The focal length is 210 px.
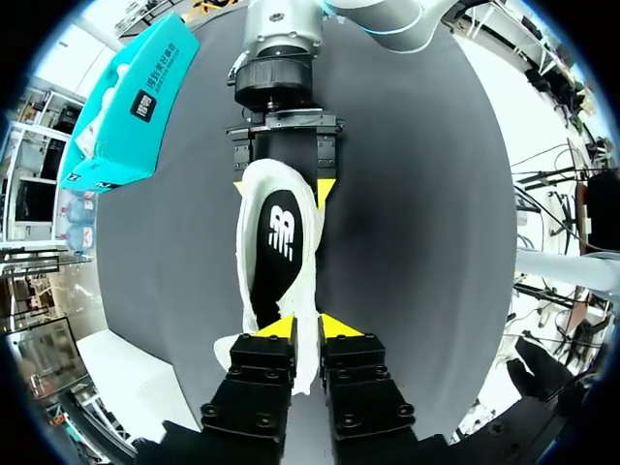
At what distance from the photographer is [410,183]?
9.92 inches

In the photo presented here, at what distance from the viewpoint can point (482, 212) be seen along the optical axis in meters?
0.236

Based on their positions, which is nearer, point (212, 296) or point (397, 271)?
point (397, 271)

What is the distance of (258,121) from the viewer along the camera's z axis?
205mm

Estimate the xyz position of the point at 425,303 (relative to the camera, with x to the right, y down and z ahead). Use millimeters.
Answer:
(169, 95, 249)

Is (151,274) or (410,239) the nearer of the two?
(410,239)

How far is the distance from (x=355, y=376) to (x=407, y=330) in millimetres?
241

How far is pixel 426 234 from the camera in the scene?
9.83 inches

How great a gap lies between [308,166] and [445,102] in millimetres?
280

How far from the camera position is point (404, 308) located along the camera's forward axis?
0.830 ft

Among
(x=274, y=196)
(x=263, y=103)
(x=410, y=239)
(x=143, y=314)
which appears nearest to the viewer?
(x=263, y=103)

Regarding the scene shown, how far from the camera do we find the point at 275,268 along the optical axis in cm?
24.0

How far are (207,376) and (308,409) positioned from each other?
0.652ft

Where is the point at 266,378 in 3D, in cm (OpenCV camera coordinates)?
(-1.6, 5.5, 6.6)

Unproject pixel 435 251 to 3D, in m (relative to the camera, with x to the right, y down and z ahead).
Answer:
(0.178, 0.019, 0.248)

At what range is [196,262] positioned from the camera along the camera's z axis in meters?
0.289

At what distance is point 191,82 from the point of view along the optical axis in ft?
0.968

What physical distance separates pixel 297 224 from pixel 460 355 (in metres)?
0.354

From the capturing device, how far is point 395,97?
0.251m

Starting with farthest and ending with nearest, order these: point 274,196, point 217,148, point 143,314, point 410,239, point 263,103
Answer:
point 143,314
point 217,148
point 410,239
point 274,196
point 263,103

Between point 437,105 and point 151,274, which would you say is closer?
point 437,105

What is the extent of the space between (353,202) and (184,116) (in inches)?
14.06

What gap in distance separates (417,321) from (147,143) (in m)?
0.549
